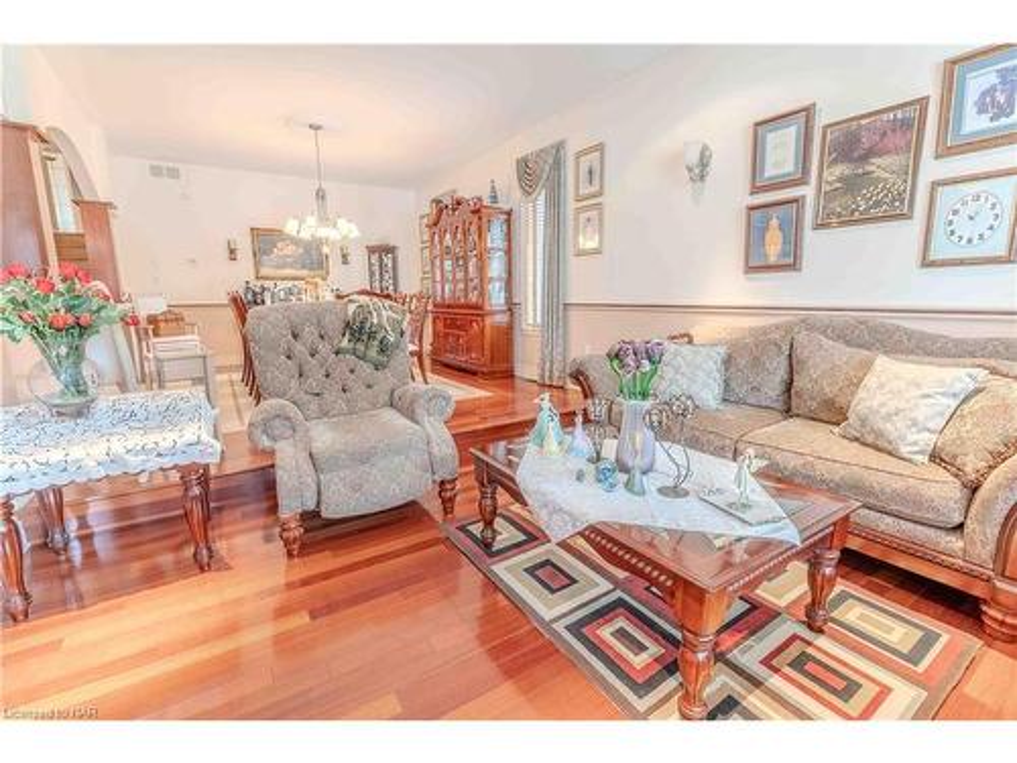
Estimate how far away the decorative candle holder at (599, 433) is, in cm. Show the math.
Edges: (599, 397), (593, 462)
Real size: about 24.1 cm
Size in pixels = sqrt((599 - 593)^2 + (462 - 397)^2) = 65 px
Focal length: about 480 px
Depth = focal length * real size / size in pixels = 480 * 24.1 / 65 = 178.0 cm
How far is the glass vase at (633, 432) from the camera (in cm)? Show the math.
Edges: (631, 399), (629, 473)
Real size: about 23.8 cm
Size in pixels = sqrt((631 - 629)^2 + (473 - 399)^2) = 74 px
Depth = focal length * real size / size in pixels = 480 * 23.8 / 74 = 154.4 cm
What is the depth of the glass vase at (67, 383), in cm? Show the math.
Edges: (64, 343), (64, 419)
Real size: about 28.1 cm
Size in pixels = 419 - 343 = 76 px
Depth = focal length * real size / size in pixels = 480 * 28.1 / 76 = 177.5 cm
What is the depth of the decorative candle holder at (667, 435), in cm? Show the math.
Edges: (675, 394), (668, 497)
Real size: about 34.3 cm
Size in pixels = sqrt((675 - 668)^2 + (497 - 394)^2) = 103 px
Depth = focal length * real size / size in pixels = 480 * 34.3 / 103 = 159.8 cm
